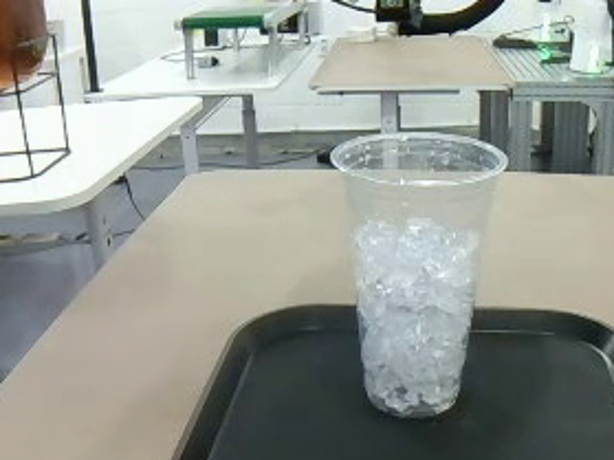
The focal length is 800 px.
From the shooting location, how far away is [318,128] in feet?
12.903

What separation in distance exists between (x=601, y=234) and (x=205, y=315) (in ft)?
1.202

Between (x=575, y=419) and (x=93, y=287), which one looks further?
(x=93, y=287)

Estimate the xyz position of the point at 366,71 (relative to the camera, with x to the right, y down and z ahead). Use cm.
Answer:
(17.2, -46.8, 231.9)

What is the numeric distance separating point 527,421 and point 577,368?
71mm

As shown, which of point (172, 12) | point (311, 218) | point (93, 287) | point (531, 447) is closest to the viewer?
point (531, 447)

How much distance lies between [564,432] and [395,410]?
0.098 metres

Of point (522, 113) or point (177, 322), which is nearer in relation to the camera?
point (177, 322)

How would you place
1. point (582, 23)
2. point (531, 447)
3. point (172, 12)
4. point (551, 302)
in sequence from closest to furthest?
point (531, 447), point (551, 302), point (582, 23), point (172, 12)

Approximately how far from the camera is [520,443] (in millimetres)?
416

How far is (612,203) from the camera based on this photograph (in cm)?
77.3

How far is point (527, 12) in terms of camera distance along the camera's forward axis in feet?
10.426

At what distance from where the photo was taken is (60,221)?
3.179ft

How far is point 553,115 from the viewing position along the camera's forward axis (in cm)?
267.5

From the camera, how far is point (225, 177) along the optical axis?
90.3 cm

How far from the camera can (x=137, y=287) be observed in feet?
2.094

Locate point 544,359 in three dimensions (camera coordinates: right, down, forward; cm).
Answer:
(15.4, 8.3, 49.6)

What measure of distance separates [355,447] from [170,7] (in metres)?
3.300

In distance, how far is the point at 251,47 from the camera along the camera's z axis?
279.2 centimetres

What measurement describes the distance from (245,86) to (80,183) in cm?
137.1

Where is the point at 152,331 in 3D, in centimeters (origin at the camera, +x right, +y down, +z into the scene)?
(-11.2, 7.2, 56.7)

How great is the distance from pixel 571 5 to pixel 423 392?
223.7 centimetres

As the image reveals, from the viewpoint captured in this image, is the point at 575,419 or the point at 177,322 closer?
the point at 575,419
